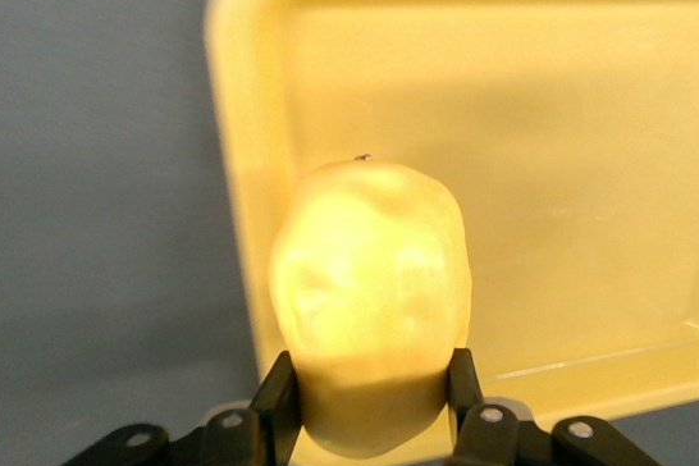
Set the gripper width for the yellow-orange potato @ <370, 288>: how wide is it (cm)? 5.5 cm
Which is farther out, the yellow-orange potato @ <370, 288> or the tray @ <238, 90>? the tray
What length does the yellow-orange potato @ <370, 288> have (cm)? 8.3 cm
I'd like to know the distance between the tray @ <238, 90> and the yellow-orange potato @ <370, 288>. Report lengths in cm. 11.5 cm
